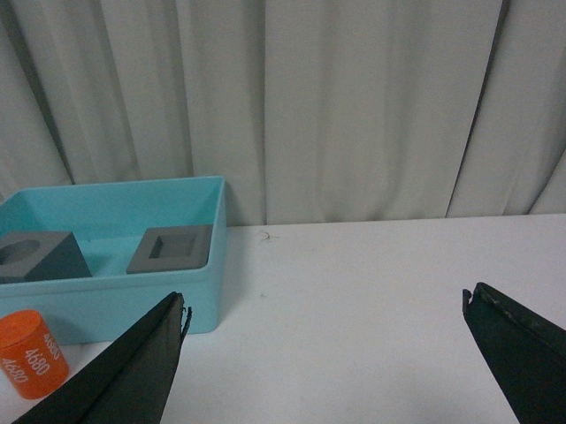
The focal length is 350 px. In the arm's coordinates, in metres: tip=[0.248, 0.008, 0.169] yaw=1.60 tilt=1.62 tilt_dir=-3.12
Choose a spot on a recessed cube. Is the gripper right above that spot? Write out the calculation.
Recessed cube: at (165, 247)
Where the gripper would land: below the picture
Error right in the picture ≈ -0.163 m
Error up in the picture ≈ 0.298 m
Picture right, in the arm's axes = (cos(yaw), sin(yaw)) = (cos(1.60), sin(1.60)) = (-0.029, 1.000)
Picture up, in the arm's axes = (-sin(yaw), cos(yaw)) = (-1.000, -0.029)
Move = error right * picture right + error up * picture up = -0.163 * (-0.029, 1.000) + 0.298 * (-1.000, -0.029) = (-0.293, -0.172) m
New position = tip + move = (0.248, 0.008) + (-0.293, -0.172) = (-0.045, -0.164) m
Distance to move = sqrt((-0.293)^2 + (-0.172)^2) = 0.340 m
Lined up (within 0.02 m)? 0.340 >= 0.02, so no
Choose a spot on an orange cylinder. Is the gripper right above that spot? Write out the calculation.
Orange cylinder: at (34, 366)
Where the gripper would land: below the picture
Error right in the picture ≈ -0.253 m
Error up in the picture ≈ 0.149 m
Picture right, in the arm's axes = (cos(yaw), sin(yaw)) = (cos(1.60), sin(1.60)) = (-0.029, 1.000)
Picture up, in the arm's axes = (-sin(yaw), cos(yaw)) = (-1.000, -0.029)
Move = error right * picture right + error up * picture up = -0.253 * (-0.029, 1.000) + 0.149 * (-1.000, -0.029) = (-0.142, -0.257) m
New position = tip + move = (0.248, 0.008) + (-0.142, -0.257) = (0.106, -0.249) m
Distance to move = sqrt((-0.142)^2 + (-0.257)^2) = 0.294 m
Lined up (within 0.02 m)? 0.294 >= 0.02, so no
